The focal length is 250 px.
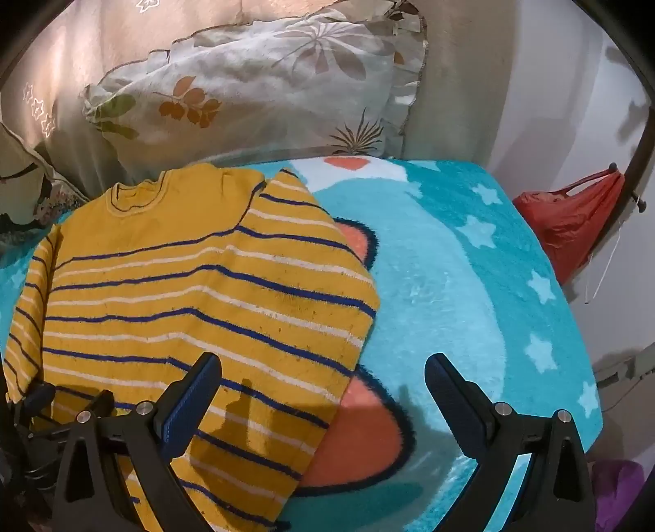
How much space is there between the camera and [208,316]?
7.25 inches

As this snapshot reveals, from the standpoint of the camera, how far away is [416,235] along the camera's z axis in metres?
0.249

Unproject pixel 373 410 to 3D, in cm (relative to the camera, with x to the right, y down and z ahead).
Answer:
(3.5, 9.1, 16.0)

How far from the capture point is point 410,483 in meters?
0.127

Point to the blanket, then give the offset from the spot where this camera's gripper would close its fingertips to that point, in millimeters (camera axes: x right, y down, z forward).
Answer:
[470, 286], offset (143, -32, 89)

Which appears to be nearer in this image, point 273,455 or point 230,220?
point 273,455

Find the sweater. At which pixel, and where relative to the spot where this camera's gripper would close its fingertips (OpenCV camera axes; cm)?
(196,295), offset (-10.9, -2.5, 6.5)

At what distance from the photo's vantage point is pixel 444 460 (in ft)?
0.438

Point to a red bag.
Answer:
(573, 221)

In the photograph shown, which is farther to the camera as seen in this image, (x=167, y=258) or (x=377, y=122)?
(x=377, y=122)

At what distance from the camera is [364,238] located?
244 mm

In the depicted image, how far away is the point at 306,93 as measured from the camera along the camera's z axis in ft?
0.795

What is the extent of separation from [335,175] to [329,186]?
0.087 ft

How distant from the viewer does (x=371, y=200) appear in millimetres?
274

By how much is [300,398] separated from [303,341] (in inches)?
1.63

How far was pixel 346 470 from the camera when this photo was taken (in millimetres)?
136

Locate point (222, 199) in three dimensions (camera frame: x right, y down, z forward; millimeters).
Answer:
(-112, -91, 253)

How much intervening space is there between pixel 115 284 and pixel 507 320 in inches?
15.81

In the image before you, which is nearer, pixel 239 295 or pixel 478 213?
pixel 239 295

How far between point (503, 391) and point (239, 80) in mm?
417
